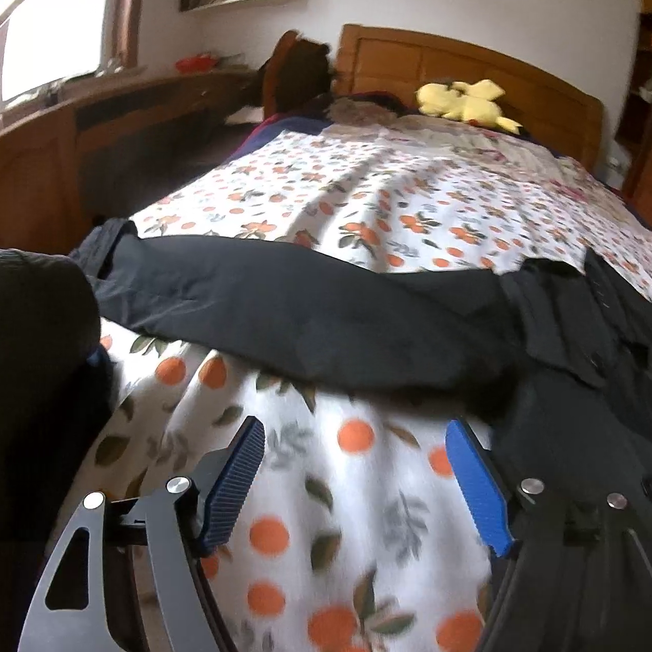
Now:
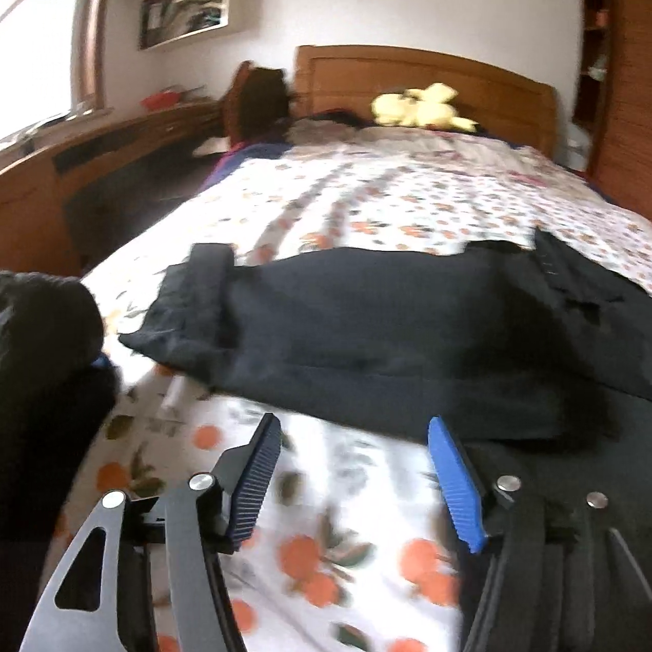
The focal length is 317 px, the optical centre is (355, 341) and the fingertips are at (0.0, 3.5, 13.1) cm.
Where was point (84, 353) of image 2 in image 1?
[77, 345]
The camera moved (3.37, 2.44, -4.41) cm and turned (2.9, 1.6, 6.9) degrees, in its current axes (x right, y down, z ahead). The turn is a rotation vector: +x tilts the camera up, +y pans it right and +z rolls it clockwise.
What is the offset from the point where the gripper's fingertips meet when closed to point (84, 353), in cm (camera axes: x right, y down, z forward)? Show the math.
In image 1: (77, 345)
Lens distortion: too large to triangulate
Estimated depth ≈ 16.3 cm
Right of the camera ≈ -19.3 cm
Down from the camera ≈ 0.9 cm
From the fingertips = (right, down, depth) − fingertips = (-19.3, 0.9, 16.3) − (0.0, 3.5, 13.1) = (-19.3, -2.6, 3.2) cm
Between the fingers? no
